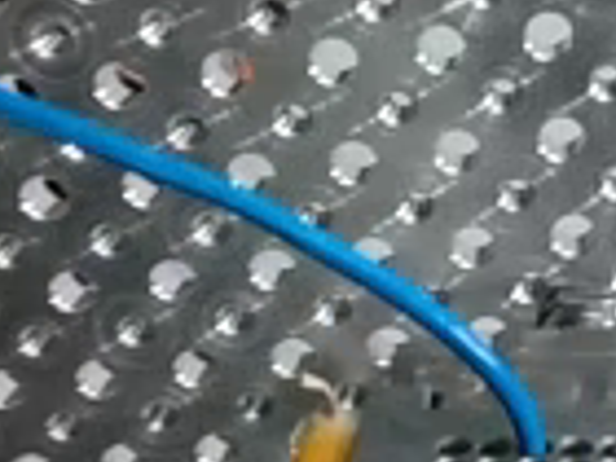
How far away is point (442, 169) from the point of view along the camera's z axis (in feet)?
0.830

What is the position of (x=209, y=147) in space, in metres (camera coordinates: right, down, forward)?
(-0.018, -0.016, 0.260)

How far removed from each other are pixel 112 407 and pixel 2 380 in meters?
0.023

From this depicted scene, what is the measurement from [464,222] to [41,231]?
82 millimetres

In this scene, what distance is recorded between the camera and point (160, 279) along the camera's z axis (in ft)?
0.897

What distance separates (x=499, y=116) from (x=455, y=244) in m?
0.028

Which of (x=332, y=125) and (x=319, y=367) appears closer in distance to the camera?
(x=332, y=125)

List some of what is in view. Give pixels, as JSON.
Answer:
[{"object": "blue cable", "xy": [63, 129]}]

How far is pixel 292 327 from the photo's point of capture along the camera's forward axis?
0.272m

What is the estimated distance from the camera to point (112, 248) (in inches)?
10.77

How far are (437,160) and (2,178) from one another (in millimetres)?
83

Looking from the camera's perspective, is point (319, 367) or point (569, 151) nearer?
point (569, 151)

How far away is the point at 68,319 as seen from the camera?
0.279 m

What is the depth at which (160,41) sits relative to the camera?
254 mm

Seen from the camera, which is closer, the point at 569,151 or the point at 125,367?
the point at 569,151

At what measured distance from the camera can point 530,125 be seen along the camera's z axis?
247 mm

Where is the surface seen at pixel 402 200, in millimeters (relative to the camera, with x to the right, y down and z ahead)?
(18, -6, 257)

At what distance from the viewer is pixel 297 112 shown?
0.256 meters
